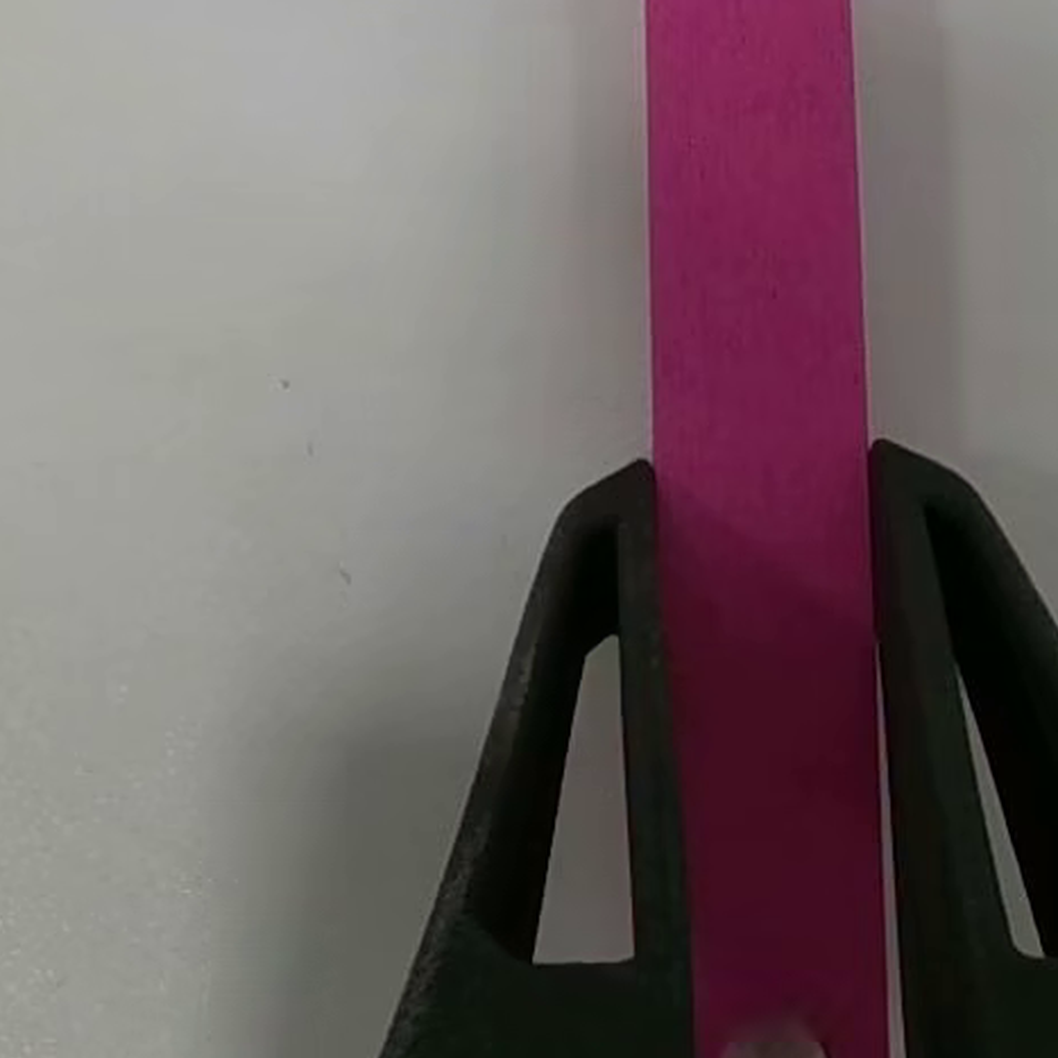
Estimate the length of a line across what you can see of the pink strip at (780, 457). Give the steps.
Actual size ≈ 1.8 cm
Edges: (656, 462), (867, 454)
Size in the image = √((867 − 656)² + (462 − 454)²) = 211 px
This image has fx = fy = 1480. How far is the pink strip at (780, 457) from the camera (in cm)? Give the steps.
Distance = focal length × actual size ÷ size in the image = 1480 × 1.8 ÷ 211 = 12.6 cm
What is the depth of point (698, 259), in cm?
12.5
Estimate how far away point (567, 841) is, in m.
0.133
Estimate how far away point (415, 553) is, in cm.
13.5
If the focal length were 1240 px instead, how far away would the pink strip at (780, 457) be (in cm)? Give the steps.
Distance = focal length × actual size ÷ size in the image = 1240 × 1.8 ÷ 211 = 10.6 cm
